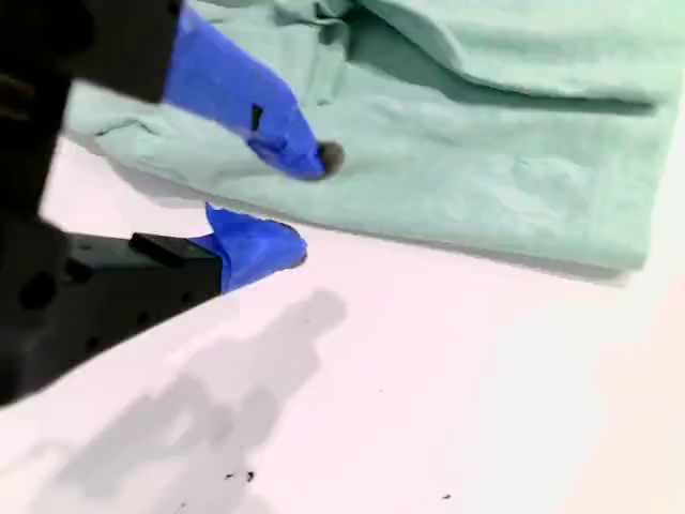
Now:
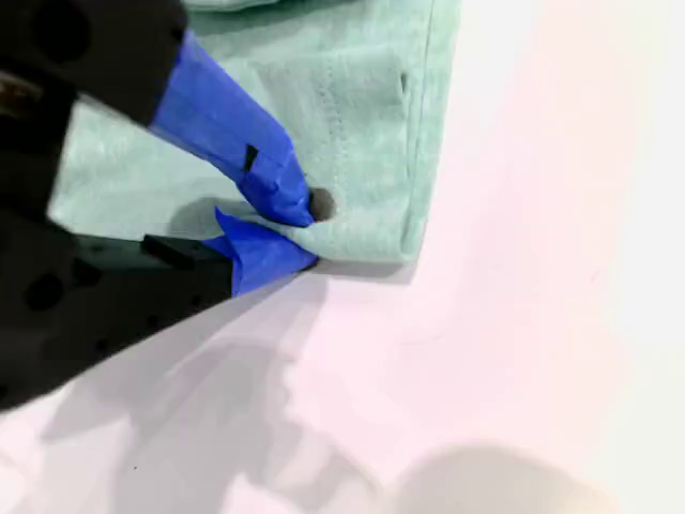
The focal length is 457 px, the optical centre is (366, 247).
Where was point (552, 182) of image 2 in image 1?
out of view
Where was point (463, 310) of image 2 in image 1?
[629, 333]
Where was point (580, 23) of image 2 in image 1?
out of view
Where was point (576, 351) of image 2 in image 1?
out of view
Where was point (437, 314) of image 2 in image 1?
[605, 332]
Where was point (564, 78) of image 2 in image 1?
out of view
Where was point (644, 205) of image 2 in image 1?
out of view
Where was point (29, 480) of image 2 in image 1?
[203, 395]
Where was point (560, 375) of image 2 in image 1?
out of view
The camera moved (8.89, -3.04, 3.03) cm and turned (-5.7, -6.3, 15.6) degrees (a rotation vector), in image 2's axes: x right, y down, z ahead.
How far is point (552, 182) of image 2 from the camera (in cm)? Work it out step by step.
Match in image 1: out of view, so can't triangulate
Depth ≈ 13.0 cm
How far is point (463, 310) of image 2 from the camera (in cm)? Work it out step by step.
Match in image 1: (629, 333)
Lens distortion: too large to triangulate
Depth ≈ 12.9 cm
